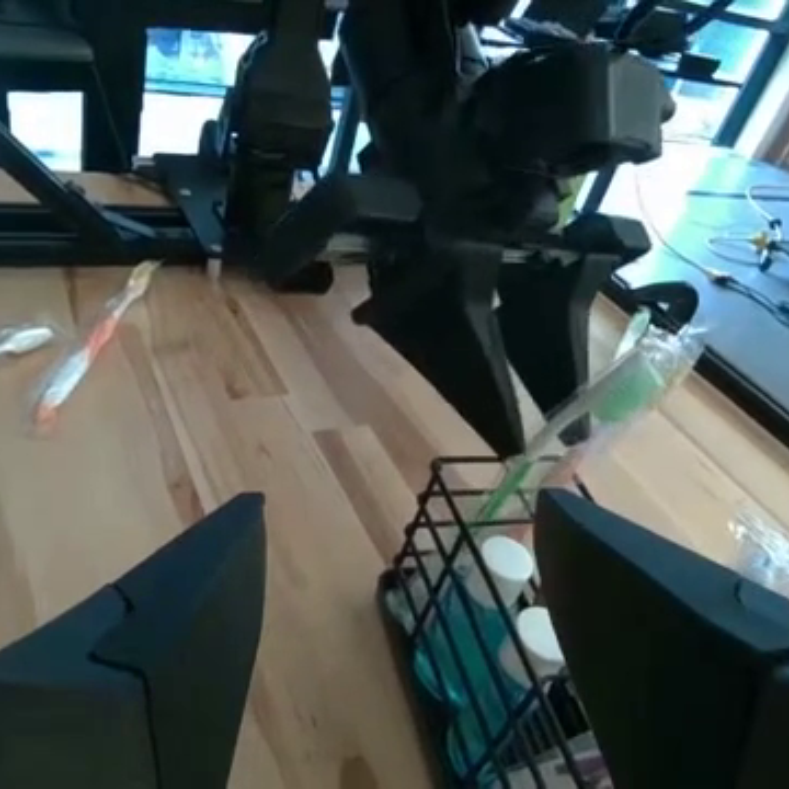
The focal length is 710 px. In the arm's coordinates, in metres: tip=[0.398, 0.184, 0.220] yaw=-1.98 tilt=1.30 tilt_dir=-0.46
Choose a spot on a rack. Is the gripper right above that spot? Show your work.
Rack: pixel (533, 755)
Going straight down, the gripper lands: below the image
Offset right in the image ≈ 0.087 m
Offset up in the image ≈ 0.052 m
Image right, in the arm's axes = (cos(yaw), sin(yaw)) = (cos(-1.98), sin(-1.98)) = (-0.398, -0.917)
Image up, in the arm's axes = (-sin(yaw), cos(yaw)) = (0.917, -0.398)
Move = offset right × image right + offset up × image up = 0.087 × (-0.398, -0.917) + 0.052 × (0.917, -0.398) = (0.013, -0.100) m
Goal = tip + move = (0.398, 0.184) + (0.013, -0.100) = (0.411, 0.084) m
Length of the move = √(0.013² + (-0.100)²) = 0.101 m
Lined up (within 0.02 m)? 0.101 ≥ 0.02, so no
